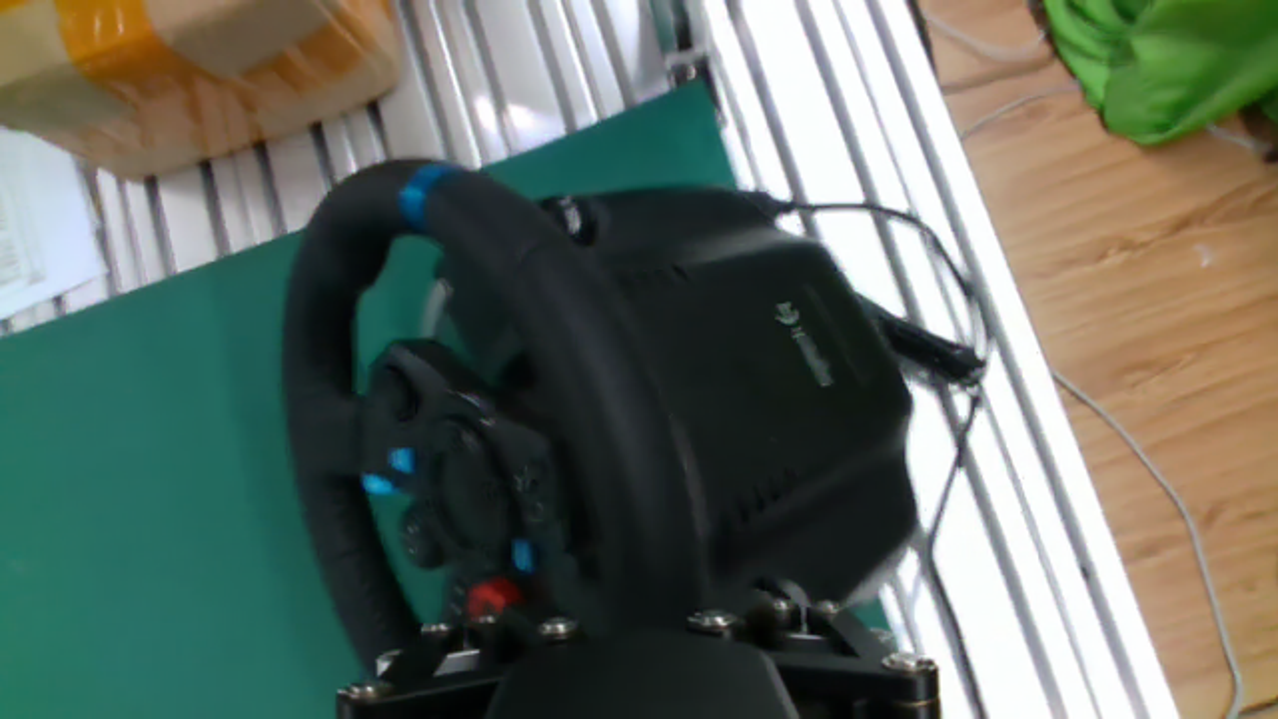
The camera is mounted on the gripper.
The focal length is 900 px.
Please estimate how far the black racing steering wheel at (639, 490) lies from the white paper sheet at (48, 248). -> Best guess: 53.2 cm.
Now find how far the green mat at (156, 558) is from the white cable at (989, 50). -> Around 133.9 cm, point to point.
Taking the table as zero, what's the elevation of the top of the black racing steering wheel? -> It reaches 27.0 cm.
